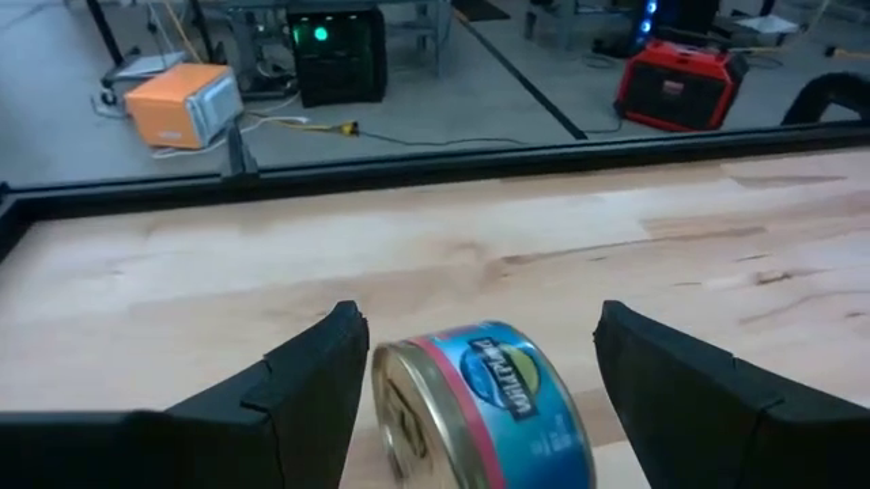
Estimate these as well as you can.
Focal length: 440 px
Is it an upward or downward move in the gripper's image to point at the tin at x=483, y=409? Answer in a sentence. It has to go down to point at the tin at x=483, y=409.
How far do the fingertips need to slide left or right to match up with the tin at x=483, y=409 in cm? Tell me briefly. Just about 0.2 centimetres right.
